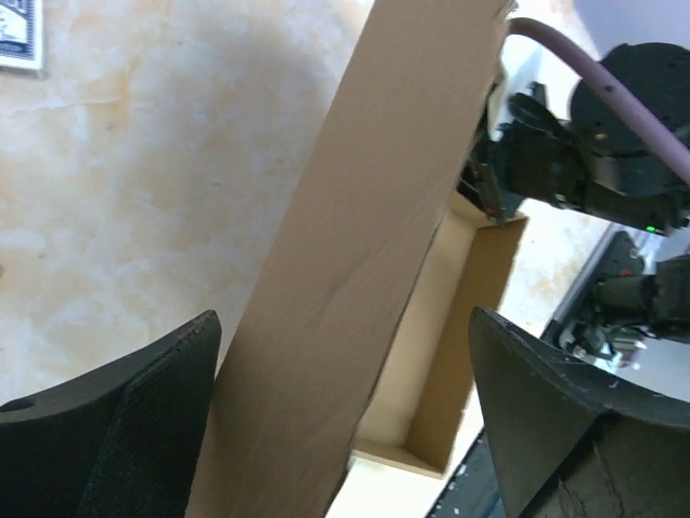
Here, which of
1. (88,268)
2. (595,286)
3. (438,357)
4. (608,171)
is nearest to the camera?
(608,171)

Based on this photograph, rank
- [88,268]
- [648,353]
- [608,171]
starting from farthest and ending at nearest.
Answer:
[648,353], [88,268], [608,171]

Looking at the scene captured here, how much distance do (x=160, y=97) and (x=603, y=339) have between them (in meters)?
0.56

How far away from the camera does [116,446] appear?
80 millimetres

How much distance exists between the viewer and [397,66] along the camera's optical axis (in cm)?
14.1

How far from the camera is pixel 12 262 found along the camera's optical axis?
301mm

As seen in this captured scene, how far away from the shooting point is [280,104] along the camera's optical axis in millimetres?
397

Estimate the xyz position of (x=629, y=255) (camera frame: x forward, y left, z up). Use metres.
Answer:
(0.611, -0.376, 0.005)

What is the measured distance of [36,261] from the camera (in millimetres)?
308

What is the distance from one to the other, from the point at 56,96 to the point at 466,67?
0.999ft

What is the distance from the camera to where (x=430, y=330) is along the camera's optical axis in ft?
1.46

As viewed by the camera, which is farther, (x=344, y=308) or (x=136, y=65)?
(x=136, y=65)

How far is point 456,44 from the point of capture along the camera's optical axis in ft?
0.44

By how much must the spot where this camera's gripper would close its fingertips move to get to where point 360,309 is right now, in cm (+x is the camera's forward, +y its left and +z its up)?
(-2.8, -0.3, 0.6)

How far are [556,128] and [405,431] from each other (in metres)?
0.29

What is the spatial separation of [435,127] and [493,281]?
0.33m

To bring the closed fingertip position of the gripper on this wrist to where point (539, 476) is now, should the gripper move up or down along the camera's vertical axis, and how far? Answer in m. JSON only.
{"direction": "down", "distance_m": 0.025}

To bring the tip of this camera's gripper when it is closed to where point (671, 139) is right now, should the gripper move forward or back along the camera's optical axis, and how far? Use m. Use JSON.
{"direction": "forward", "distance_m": 0.040}

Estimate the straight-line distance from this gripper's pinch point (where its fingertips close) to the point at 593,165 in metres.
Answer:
0.17

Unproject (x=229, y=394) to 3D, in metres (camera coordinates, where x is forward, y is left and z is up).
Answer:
(0.135, 0.034, -0.039)

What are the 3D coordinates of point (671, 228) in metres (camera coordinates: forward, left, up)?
(0.271, -0.192, 0.018)

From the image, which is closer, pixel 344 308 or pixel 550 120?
pixel 344 308

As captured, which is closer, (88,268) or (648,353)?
(88,268)

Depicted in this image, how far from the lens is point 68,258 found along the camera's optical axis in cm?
31.7

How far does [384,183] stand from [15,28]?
0.30m

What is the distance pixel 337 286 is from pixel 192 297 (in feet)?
0.84

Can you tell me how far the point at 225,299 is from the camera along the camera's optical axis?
367mm
